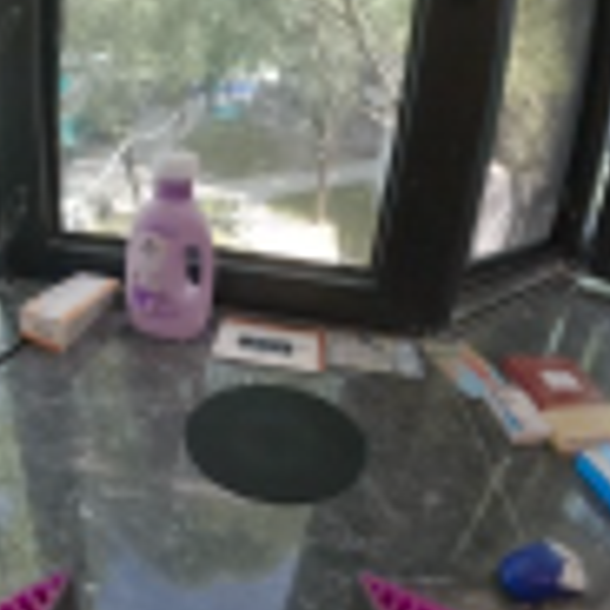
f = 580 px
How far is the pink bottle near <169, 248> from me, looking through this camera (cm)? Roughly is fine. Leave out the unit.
78
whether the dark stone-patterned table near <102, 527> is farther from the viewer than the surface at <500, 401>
nope
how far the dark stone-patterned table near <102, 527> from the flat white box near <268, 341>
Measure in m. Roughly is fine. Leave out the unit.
0.43
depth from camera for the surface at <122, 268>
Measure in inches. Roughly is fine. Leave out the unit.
36
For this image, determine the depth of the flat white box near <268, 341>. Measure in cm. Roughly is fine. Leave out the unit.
88
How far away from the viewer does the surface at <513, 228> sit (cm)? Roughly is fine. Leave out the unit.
123
